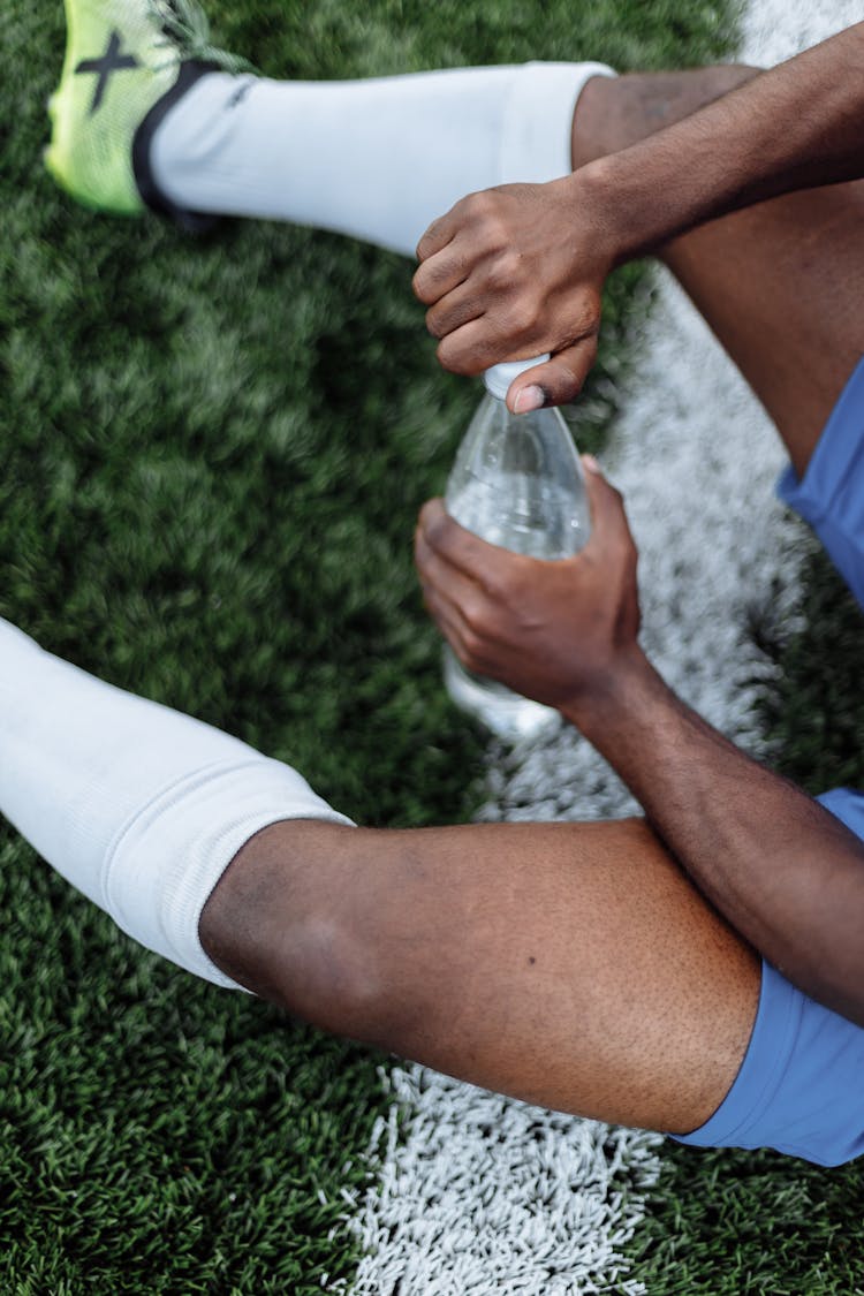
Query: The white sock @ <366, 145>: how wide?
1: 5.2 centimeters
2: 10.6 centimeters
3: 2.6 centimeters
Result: 2
